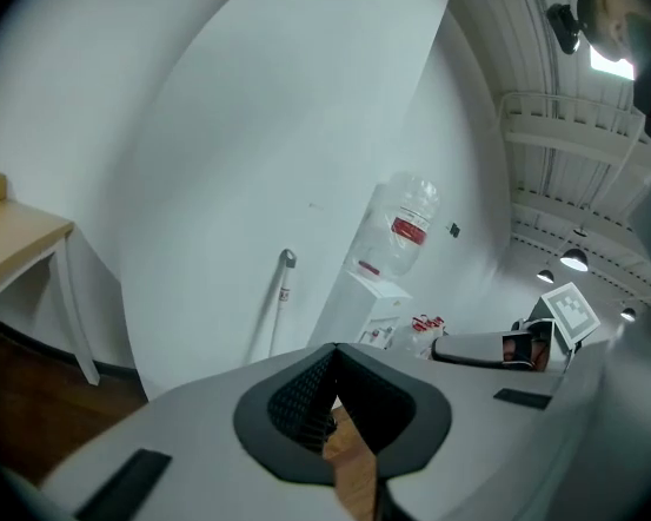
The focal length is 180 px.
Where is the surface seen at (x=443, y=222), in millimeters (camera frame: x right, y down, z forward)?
(954, -309, 1248)

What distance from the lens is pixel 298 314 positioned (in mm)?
516

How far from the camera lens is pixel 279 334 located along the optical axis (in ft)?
1.634

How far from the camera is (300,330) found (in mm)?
551

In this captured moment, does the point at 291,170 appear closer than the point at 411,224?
Yes

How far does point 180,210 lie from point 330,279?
40.3 cm

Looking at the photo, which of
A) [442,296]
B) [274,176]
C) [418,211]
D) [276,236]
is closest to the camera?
[274,176]

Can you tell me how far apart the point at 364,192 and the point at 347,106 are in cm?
22.0

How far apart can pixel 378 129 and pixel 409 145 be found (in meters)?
0.546

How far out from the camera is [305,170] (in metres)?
0.354

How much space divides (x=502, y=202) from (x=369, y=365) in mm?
3623

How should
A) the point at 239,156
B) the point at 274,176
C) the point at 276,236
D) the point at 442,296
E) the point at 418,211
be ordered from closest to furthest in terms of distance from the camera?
the point at 239,156, the point at 274,176, the point at 276,236, the point at 418,211, the point at 442,296

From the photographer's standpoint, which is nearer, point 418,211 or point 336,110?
point 336,110

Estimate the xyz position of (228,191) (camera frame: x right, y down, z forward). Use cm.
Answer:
(-18.2, -12.7, 30.0)

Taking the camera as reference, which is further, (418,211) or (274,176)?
(418,211)

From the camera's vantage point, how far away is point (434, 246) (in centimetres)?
132.1

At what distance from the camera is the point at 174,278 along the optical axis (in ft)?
1.010

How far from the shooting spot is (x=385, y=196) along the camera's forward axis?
677 millimetres

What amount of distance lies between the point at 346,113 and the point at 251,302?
50.4cm

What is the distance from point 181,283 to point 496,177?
3.021m

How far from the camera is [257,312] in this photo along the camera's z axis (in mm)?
444

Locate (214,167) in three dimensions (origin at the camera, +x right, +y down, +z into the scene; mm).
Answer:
(-200, -162, 270)

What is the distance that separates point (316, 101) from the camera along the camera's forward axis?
29.4 centimetres
